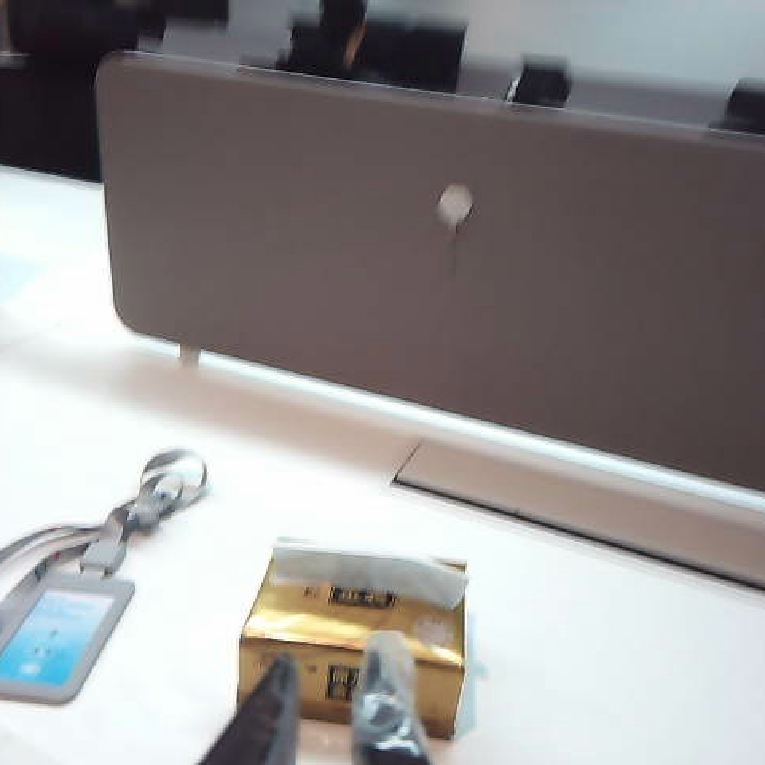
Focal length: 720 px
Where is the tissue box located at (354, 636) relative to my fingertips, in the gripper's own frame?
Left by 0.023 metres, down by 0.273 metres, forward by 0.225 metres.
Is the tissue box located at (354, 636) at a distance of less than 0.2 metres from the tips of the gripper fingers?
No.
